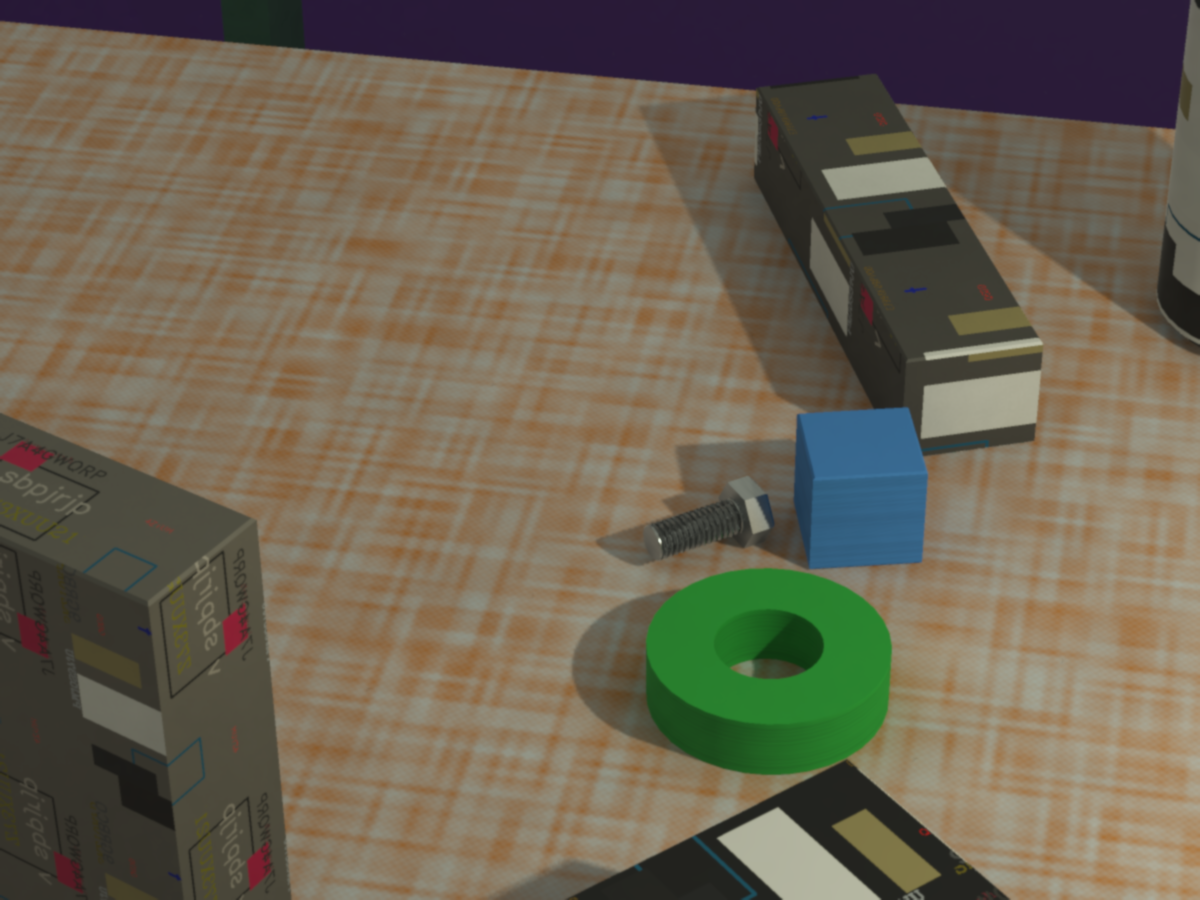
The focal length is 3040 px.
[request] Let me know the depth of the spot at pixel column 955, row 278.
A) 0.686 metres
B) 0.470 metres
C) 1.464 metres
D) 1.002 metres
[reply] D
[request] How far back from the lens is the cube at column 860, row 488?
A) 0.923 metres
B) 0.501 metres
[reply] A
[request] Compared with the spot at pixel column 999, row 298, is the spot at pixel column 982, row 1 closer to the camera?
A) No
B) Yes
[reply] A
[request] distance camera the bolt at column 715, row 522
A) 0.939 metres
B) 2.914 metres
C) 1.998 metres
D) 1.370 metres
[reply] A
